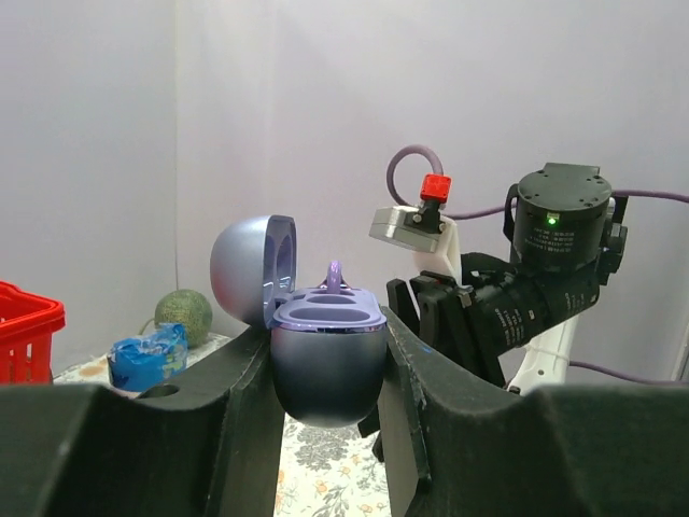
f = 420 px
Q: Report the point-to-point distance between pixel (650, 43) and pixel (259, 455). (in inches) No need to be exact.
A: 32
Q: What's the straight distance from pixel (402, 376) over to pixel (231, 322)? (in inches) No need to be exact.
A: 38
Q: Is pixel (245, 88) more remote from the camera than pixel (650, 43)?
A: Yes.
Q: How far does pixel (231, 322) lie from the point of view of this shot? (in inches) No need to be exact.
A: 40
Q: Is pixel (360, 68) more remote from the camera than pixel (259, 455)?
A: Yes.
Q: Let me know the depth of pixel (631, 376). (in inches) No need to be exact.
A: 29
